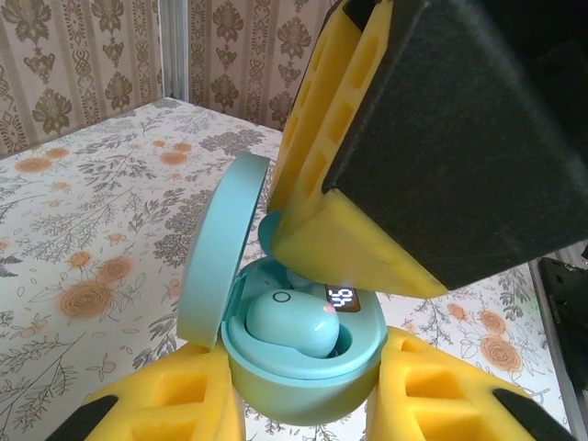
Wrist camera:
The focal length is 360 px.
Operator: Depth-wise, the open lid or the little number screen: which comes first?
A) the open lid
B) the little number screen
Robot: A
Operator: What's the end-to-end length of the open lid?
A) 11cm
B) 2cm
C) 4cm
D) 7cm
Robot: C
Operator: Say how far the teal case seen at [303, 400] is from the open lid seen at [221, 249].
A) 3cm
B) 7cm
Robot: A
